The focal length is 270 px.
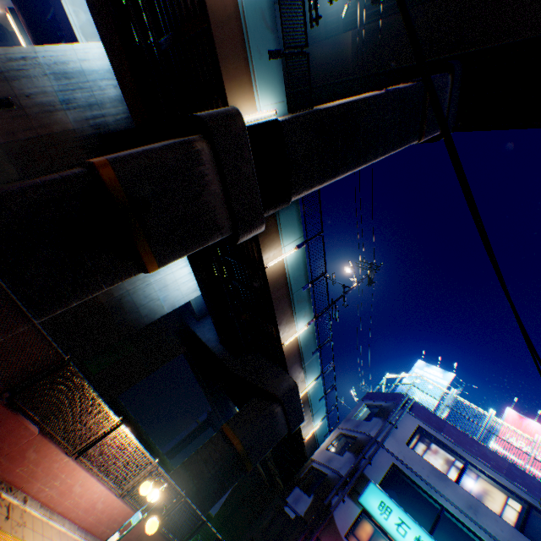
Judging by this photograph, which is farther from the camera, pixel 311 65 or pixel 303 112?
pixel 311 65

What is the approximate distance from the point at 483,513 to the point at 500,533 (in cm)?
80

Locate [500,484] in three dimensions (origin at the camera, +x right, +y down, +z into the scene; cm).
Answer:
(1209, 1125, 1420)

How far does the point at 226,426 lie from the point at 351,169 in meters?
14.7

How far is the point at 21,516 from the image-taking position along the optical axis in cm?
577

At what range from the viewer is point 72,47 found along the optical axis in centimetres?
1233

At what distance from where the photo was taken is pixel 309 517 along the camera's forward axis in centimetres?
1434

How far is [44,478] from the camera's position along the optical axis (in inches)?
252

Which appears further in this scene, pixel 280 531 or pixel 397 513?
pixel 280 531

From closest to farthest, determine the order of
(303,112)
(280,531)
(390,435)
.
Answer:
(303,112) < (280,531) < (390,435)

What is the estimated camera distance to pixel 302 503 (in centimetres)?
1545

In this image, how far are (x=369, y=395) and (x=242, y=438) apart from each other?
39.8 ft

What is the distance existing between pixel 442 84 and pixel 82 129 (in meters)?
19.8

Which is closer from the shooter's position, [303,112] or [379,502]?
[303,112]

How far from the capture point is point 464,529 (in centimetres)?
1343

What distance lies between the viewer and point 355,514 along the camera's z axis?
14.1 m

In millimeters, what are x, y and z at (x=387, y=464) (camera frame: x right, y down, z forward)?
(6790, 11251, 15688)

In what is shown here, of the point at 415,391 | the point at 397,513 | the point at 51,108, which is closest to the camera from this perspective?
the point at 51,108

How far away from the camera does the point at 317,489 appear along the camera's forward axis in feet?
51.5

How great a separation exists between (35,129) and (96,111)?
2.81 metres

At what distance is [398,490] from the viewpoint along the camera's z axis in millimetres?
15125

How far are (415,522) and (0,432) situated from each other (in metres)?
17.5

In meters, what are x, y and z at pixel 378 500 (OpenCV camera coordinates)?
(5.72, 12.21, 14.34)
